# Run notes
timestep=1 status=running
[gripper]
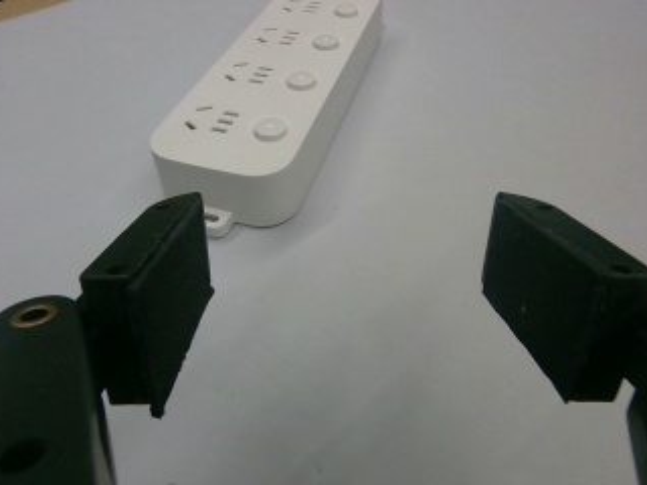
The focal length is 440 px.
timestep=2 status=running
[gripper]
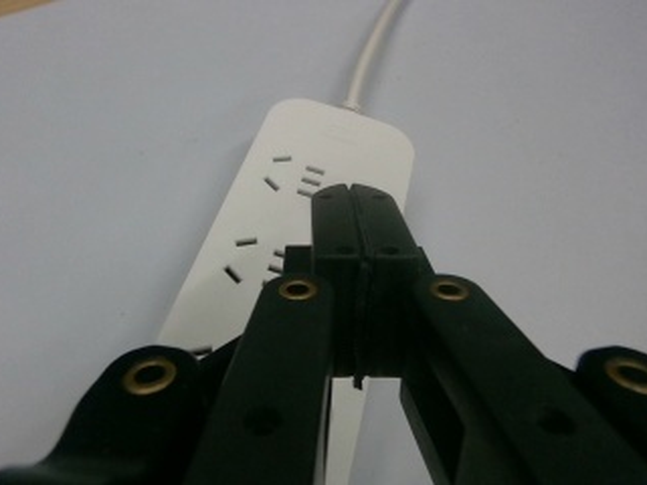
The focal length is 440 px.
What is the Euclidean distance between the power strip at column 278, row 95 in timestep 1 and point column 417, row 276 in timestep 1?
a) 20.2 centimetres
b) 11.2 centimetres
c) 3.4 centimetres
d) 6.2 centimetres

b

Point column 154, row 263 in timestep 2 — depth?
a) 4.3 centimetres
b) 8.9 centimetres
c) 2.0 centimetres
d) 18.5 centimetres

d

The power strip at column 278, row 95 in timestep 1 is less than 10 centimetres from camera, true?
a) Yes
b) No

b

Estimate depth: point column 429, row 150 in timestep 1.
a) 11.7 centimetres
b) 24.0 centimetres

b

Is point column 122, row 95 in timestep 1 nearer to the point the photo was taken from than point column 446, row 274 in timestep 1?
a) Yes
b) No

b

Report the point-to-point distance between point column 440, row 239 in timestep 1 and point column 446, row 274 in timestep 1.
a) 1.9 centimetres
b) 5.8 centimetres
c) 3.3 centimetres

a

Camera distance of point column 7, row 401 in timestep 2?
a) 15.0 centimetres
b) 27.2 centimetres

a

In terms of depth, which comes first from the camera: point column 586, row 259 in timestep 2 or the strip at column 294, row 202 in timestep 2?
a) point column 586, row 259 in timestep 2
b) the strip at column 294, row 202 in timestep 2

b

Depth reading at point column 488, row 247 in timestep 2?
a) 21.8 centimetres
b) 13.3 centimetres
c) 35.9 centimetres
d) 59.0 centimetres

a

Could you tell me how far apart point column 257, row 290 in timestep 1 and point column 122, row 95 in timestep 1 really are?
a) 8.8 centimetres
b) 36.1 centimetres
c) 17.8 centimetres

c

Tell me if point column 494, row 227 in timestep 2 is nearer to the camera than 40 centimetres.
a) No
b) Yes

b

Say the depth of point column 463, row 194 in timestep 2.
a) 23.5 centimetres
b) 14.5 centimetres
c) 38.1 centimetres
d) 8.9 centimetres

a

